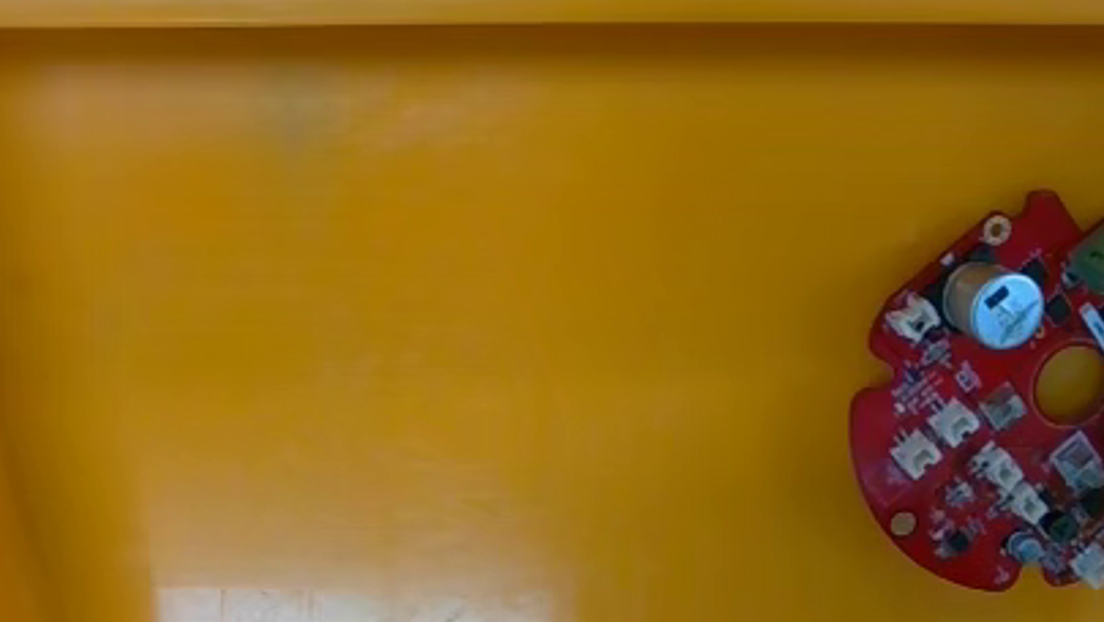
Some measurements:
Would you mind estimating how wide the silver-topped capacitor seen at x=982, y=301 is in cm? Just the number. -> 1.9
